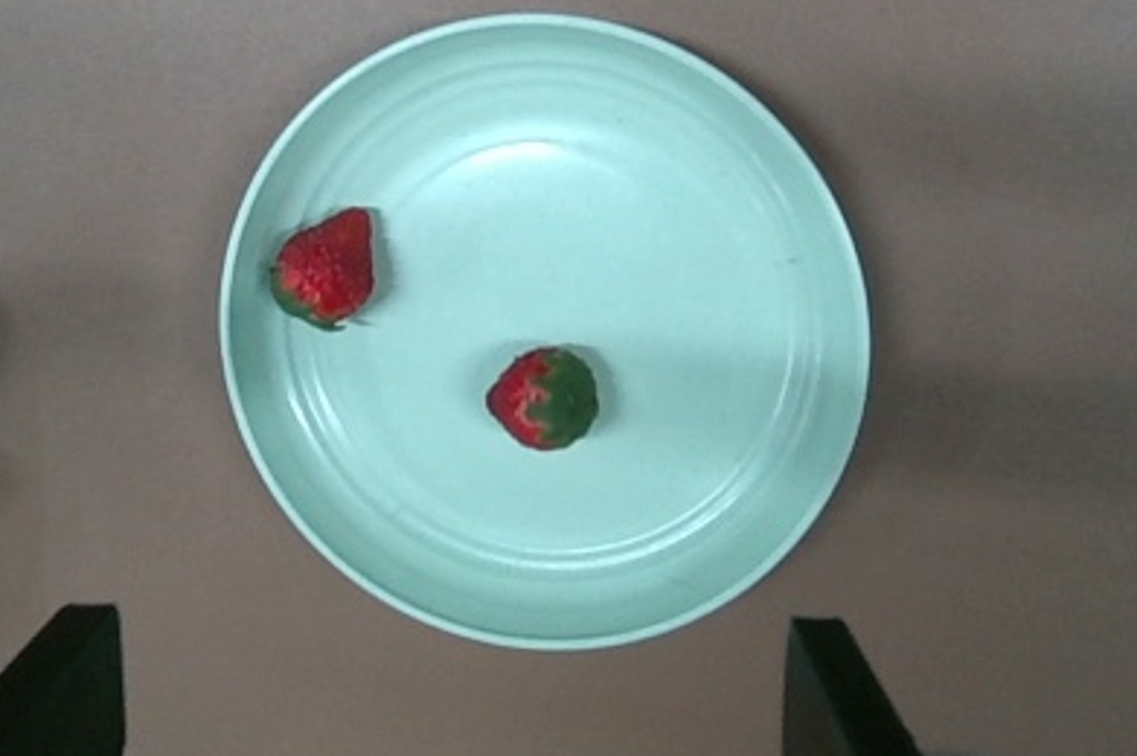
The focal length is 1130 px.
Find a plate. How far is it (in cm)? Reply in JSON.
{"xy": [571, 184], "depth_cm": 35.1}
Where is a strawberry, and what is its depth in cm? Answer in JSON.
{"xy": [539, 399], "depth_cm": 33.5}
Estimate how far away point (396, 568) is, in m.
0.371
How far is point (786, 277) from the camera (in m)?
0.341
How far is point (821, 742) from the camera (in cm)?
13.1
